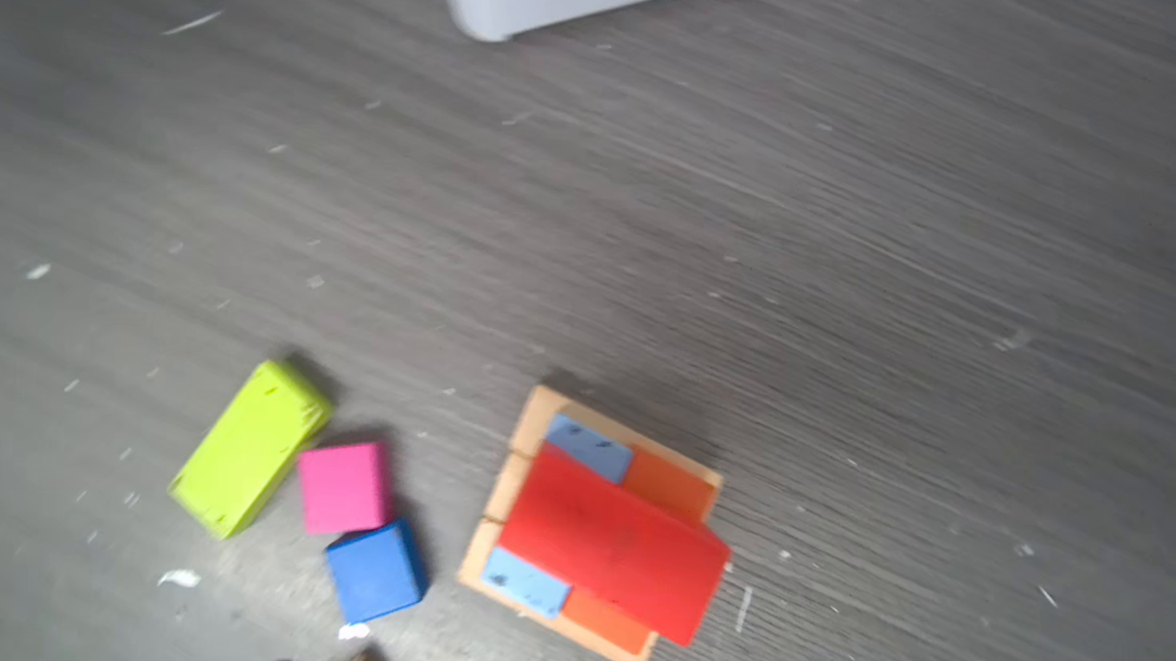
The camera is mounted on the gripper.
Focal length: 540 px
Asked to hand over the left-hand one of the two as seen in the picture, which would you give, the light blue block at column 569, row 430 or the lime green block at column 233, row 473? the lime green block
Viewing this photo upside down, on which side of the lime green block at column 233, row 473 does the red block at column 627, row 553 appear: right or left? left
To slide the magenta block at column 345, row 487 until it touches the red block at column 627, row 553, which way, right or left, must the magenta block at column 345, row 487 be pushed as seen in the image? right
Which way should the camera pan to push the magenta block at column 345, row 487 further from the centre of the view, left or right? right
